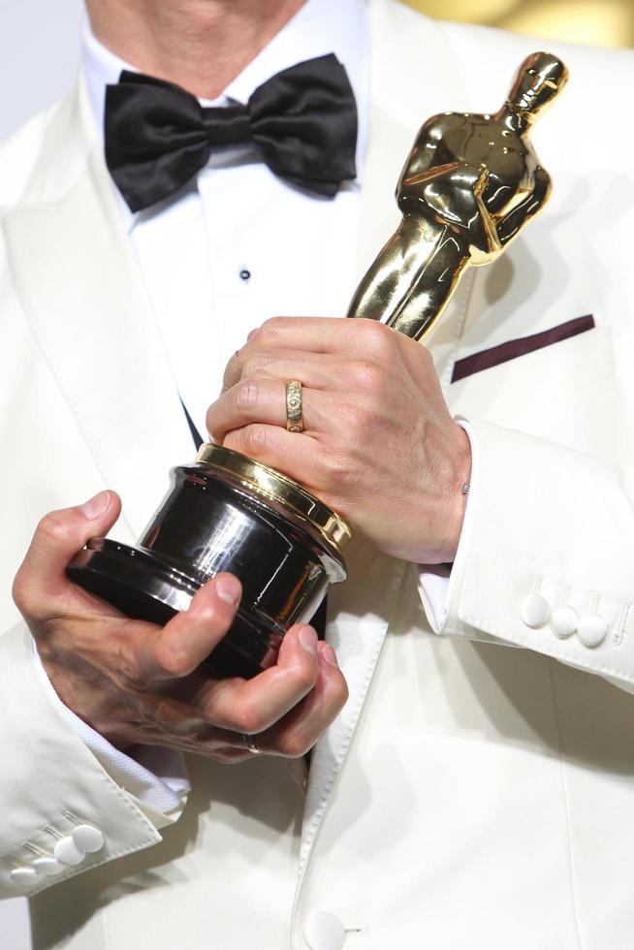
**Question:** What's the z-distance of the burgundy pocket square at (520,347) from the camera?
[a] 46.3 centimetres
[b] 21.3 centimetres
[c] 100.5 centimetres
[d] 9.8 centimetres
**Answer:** [c] 100.5 centimetres

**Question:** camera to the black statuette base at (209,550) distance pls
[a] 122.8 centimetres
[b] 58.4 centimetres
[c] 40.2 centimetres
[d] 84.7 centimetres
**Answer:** [d] 84.7 centimetres

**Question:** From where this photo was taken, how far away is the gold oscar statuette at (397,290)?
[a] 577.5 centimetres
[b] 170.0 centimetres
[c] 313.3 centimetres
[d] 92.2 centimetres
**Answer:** [d] 92.2 centimetres

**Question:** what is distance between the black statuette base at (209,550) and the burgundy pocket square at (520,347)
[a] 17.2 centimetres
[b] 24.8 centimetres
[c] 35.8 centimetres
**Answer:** [b] 24.8 centimetres

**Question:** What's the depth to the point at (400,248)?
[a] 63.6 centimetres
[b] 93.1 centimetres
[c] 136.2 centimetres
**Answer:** [b] 93.1 centimetres

